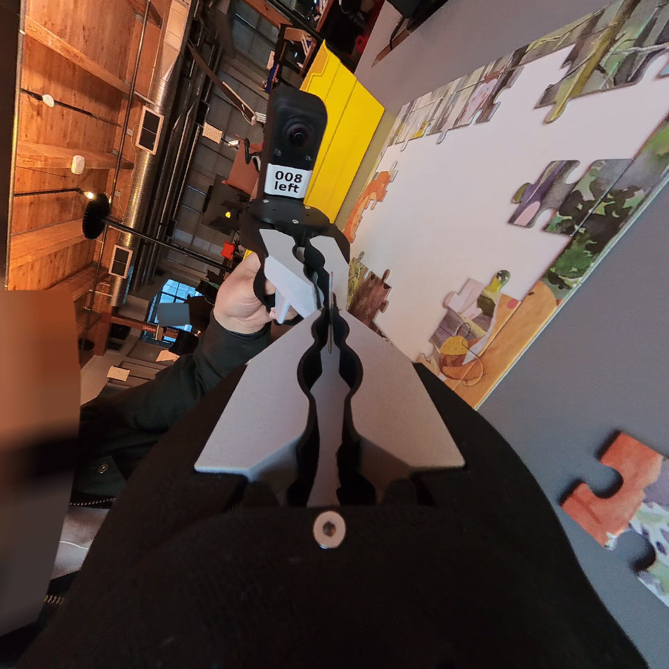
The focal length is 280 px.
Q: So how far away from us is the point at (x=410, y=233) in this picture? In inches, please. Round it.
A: I'd say 9in.
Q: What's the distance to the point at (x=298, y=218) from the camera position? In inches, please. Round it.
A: Estimated at 10in.
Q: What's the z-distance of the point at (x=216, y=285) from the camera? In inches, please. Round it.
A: Looks like 155in.
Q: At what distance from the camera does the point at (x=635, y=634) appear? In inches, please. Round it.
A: Roughly 3in.
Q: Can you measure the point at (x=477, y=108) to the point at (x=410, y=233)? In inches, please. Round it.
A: I'd say 4in.
